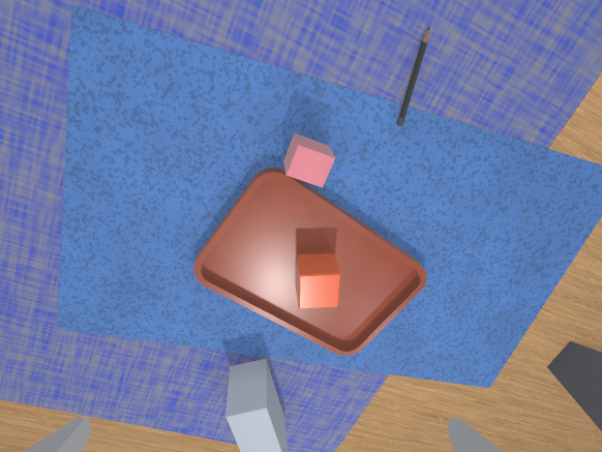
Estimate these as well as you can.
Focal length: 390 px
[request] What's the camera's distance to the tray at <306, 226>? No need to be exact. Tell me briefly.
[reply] The depth is 48 cm.
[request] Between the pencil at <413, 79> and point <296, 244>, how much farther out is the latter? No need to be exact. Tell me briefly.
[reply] I'd say 8 cm.
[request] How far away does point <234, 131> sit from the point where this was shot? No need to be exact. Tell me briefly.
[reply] I'd say 42 cm.
